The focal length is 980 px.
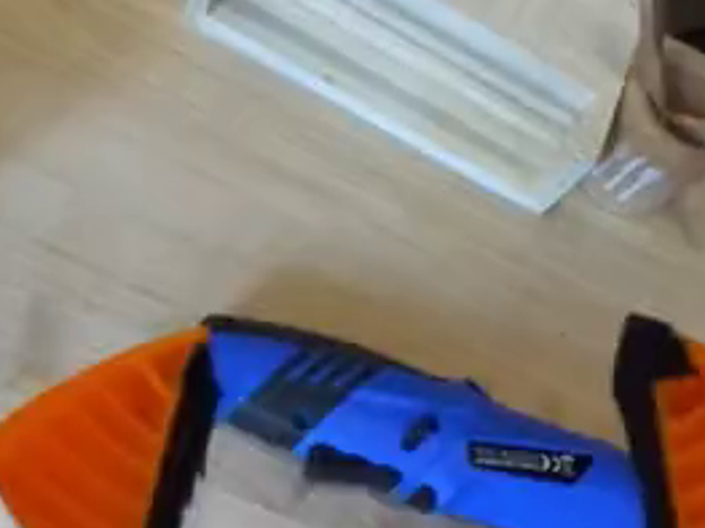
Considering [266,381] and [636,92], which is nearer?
[266,381]

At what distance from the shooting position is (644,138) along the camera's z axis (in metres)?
0.433

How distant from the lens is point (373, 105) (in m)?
0.454

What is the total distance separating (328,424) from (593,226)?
0.634 ft

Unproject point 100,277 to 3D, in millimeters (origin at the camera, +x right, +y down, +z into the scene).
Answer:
(-98, 6, 388)

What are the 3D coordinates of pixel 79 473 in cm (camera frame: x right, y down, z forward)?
(-3.8, 2.9, 13.8)

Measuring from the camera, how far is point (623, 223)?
18.75 inches

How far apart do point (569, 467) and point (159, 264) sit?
179 mm

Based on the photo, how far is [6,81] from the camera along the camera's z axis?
1.356 ft

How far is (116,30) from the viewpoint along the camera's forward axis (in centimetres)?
44.0

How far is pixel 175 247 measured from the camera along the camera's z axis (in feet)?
1.322

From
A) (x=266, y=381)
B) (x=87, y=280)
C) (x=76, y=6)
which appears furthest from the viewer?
(x=76, y=6)

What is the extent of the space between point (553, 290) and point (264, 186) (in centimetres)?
13.9

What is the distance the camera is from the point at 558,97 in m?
0.446

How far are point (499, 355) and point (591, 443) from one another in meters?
0.077

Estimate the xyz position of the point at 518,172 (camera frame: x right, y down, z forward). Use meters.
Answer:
(0.078, -0.042, 0.459)

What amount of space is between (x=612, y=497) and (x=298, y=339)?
0.129m

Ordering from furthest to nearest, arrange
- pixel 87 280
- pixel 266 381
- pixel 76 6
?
pixel 76 6, pixel 87 280, pixel 266 381

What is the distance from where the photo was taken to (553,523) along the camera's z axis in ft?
1.173

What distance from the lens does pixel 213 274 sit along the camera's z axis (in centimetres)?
40.3

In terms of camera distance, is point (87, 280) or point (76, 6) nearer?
point (87, 280)

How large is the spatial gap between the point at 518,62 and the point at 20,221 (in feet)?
0.729

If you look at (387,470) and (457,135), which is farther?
(457,135)
